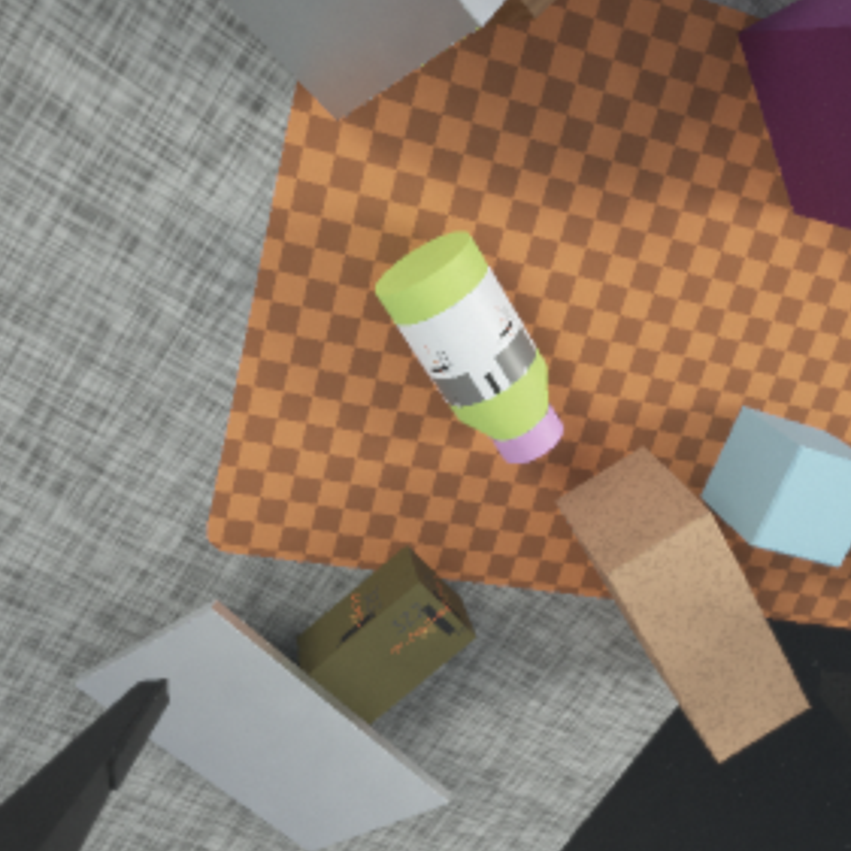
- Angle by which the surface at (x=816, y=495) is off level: 0°
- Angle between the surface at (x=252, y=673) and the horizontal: 22°
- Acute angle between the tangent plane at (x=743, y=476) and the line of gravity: 0°
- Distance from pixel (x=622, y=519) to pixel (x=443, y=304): 13 cm
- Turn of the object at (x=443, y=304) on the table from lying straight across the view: 59°
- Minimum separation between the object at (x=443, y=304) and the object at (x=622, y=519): 5 cm
